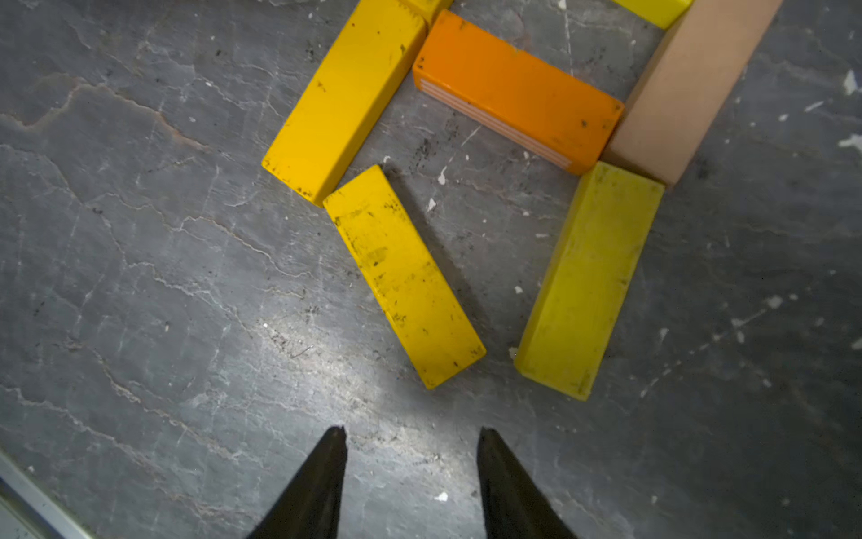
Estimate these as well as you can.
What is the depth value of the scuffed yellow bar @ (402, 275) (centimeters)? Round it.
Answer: about 13 centimeters
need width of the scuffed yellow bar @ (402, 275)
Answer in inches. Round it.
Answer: about 1 inch
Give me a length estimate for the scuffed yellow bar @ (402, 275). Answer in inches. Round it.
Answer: about 4 inches
